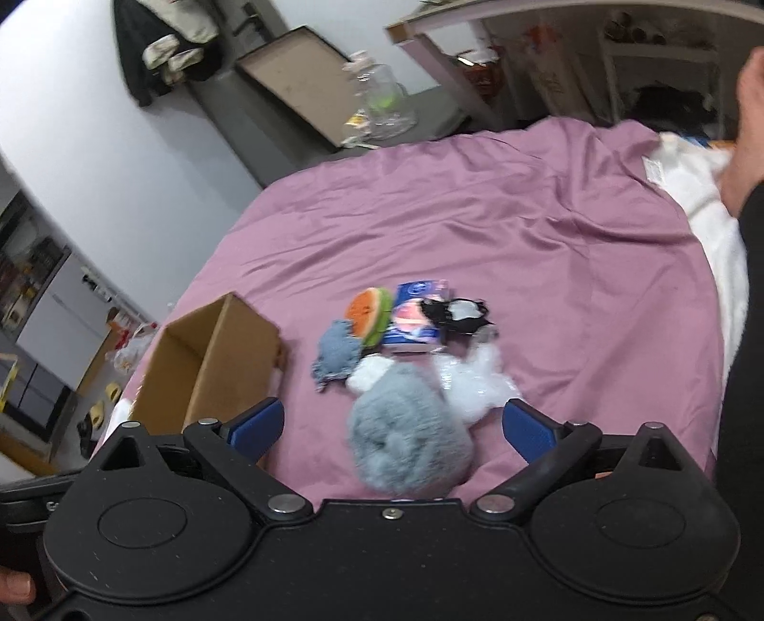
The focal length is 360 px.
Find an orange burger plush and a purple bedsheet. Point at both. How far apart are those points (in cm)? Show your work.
Orange burger plush: at (369, 314), depth ~ 32.4 cm
Purple bedsheet: at (548, 248), depth ~ 31.5 cm
Offset across the image ~ 18.1 cm
Depth offset = 32.4 - 31.5 = 0.9 cm
Straight-line distance = sqrt(offset across the image**2 + depth offset**2) = sqrt(18.1**2 + 0.9**2) = 18.1 cm
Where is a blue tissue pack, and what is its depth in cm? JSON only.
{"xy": [414, 316], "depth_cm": 32.0}
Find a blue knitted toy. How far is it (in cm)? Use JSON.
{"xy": [336, 357], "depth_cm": 31.8}
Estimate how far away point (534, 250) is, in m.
0.33
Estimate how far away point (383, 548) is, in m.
0.05
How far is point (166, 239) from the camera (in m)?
1.39
